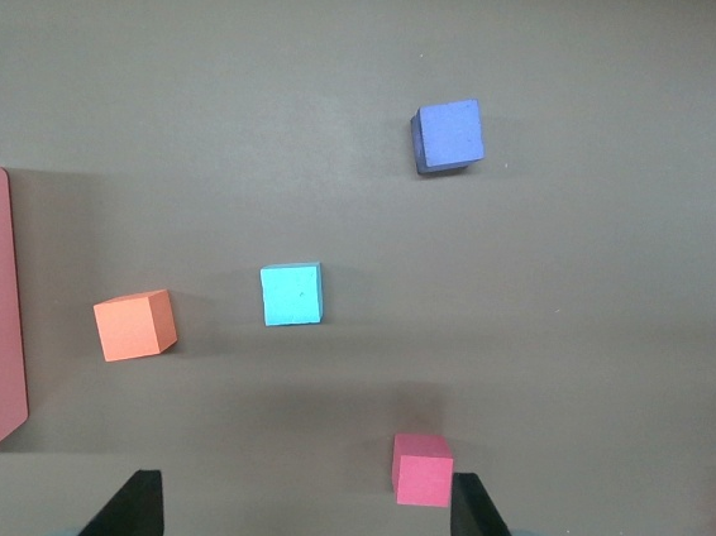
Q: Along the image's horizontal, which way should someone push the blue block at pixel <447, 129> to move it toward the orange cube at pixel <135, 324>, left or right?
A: Left
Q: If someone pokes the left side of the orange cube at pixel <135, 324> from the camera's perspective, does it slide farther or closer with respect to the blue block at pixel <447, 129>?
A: Closer
